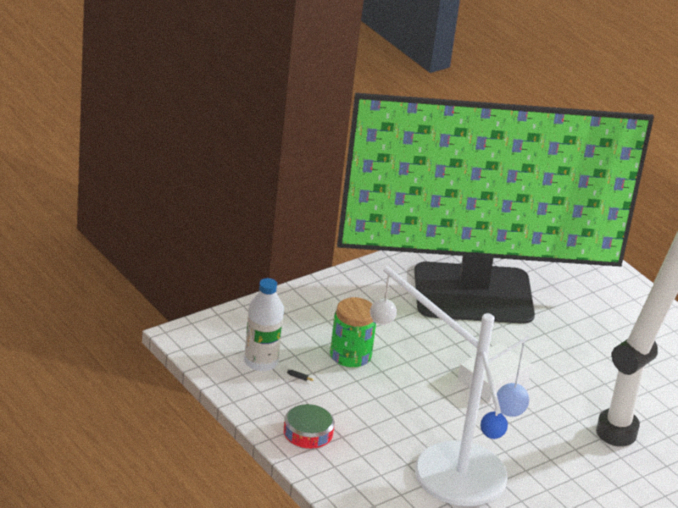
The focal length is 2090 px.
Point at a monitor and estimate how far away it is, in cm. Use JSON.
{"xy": [490, 193], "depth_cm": 378.9}
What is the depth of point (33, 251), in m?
5.407
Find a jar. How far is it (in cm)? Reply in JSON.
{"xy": [352, 333], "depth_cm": 365.6}
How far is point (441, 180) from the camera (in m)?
3.771
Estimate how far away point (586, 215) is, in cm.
382.1
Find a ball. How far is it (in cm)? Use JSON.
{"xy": [513, 400], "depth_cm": 343.6}
